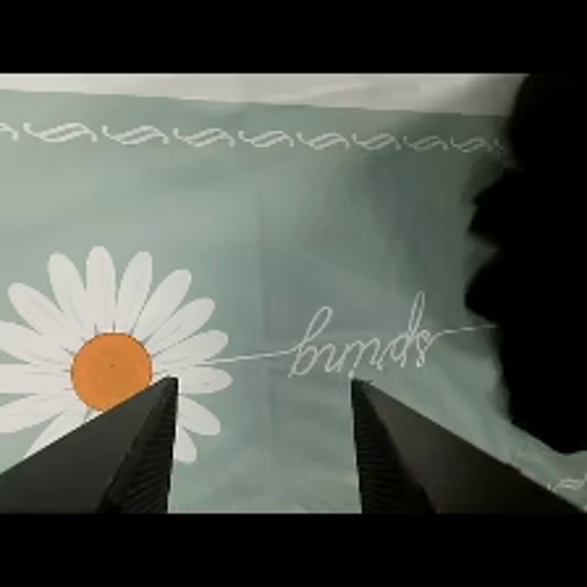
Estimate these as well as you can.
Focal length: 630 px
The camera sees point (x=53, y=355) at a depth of 0.290 m.
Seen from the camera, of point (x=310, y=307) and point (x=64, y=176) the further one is point (x=310, y=307).
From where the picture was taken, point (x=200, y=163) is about 0.320 m away.
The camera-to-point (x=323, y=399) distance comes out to 0.351 m.
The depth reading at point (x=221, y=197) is 0.325 m.
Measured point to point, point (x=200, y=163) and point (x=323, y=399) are 0.144 m apart.
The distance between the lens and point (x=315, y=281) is 0.348 m.
